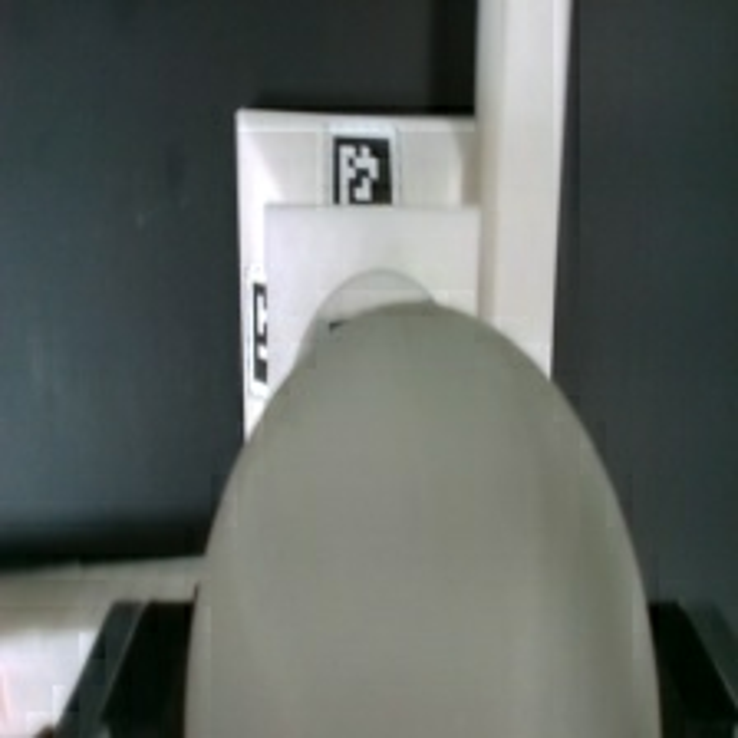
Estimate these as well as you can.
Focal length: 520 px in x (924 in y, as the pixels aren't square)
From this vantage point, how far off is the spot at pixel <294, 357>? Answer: 13.4 cm
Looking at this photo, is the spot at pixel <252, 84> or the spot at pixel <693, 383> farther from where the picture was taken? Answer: The spot at pixel <693, 383>
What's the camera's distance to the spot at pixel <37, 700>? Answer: 17.2 cm
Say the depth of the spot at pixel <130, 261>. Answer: 19.0 cm
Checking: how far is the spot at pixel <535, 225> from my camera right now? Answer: 17.0 cm
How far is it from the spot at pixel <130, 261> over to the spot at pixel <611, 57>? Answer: 18.4 cm
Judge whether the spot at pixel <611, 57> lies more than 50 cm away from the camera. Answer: No
